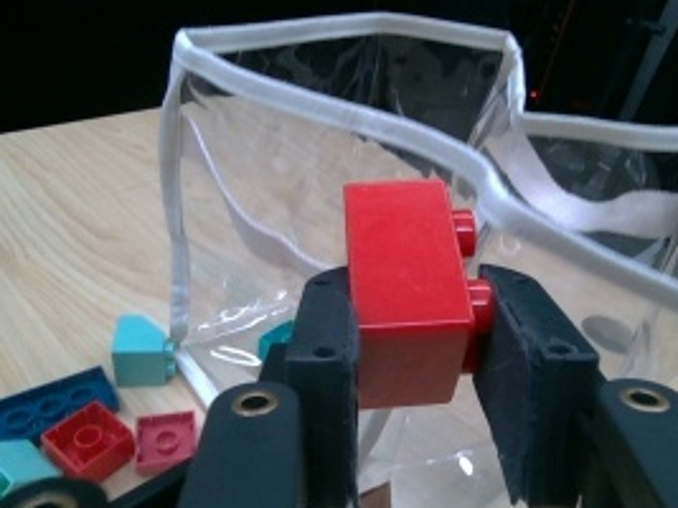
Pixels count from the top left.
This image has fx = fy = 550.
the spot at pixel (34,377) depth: 341mm
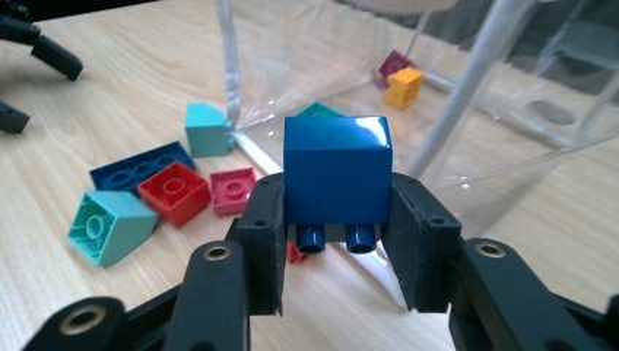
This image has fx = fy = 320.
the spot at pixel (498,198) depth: 248mm
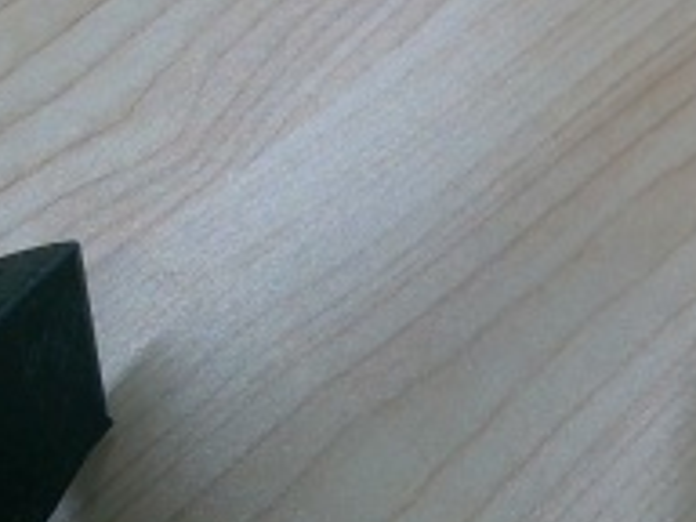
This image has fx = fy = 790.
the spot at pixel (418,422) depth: 96mm
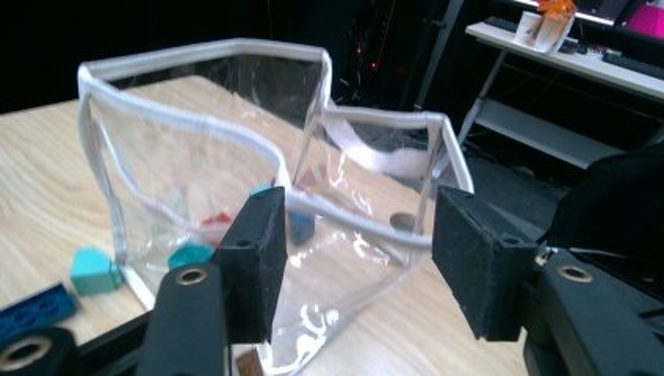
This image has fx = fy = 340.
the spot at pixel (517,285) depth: 70mm
